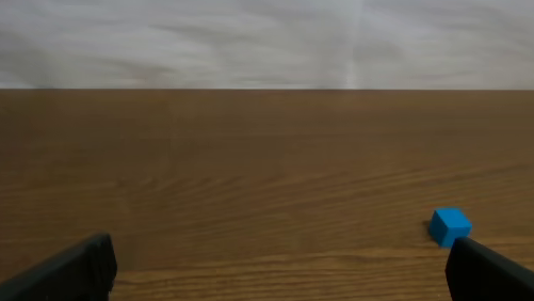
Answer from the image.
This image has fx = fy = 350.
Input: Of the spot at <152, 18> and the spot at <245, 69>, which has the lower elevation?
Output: spot at <245, 69>
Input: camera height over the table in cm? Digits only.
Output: 25.3
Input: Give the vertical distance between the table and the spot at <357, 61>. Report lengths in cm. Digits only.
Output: 5.7
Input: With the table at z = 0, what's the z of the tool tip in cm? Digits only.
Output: 17.5
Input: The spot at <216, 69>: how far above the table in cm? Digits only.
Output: 3.7
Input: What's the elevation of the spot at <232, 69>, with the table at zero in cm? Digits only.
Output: 3.8
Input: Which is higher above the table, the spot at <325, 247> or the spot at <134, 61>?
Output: spot at <134, 61>
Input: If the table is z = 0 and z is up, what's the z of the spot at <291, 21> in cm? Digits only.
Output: 12.6
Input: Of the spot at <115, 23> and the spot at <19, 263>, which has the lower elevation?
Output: spot at <19, 263>
